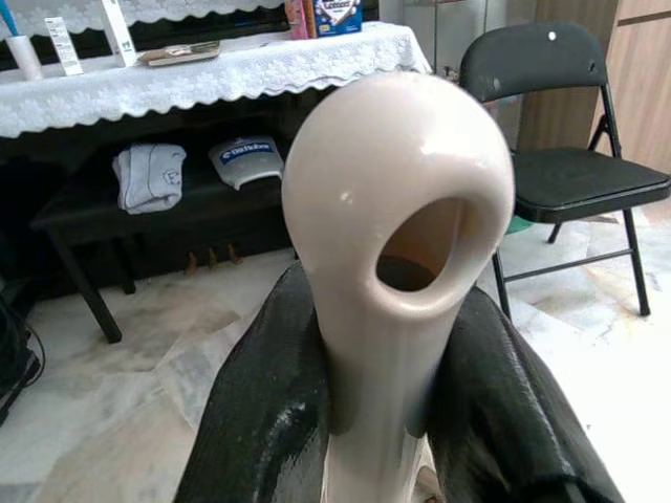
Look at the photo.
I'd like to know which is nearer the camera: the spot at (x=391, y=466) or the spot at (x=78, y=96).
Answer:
The spot at (x=391, y=466).
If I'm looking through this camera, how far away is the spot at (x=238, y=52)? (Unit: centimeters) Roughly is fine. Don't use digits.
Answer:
One hundred four centimetres.
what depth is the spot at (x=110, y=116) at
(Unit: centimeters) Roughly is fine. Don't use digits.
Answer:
One hundred one centimetres.
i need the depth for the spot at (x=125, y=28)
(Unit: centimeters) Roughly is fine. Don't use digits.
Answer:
One hundred three centimetres.
